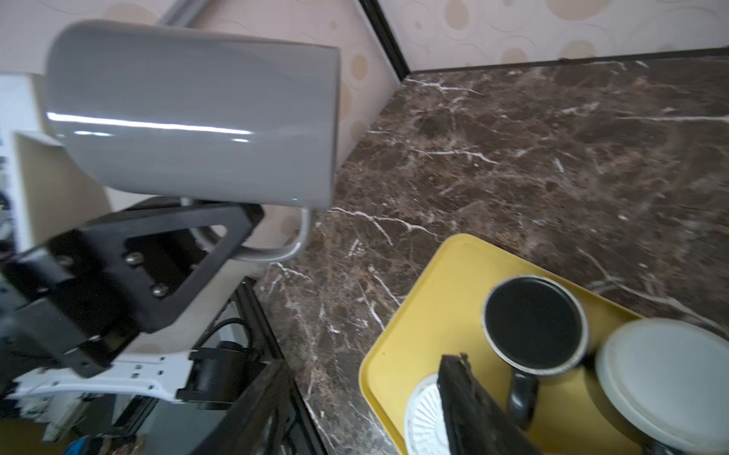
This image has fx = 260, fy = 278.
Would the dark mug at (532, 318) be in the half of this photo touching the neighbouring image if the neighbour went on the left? no
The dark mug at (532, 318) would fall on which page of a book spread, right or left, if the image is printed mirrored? left
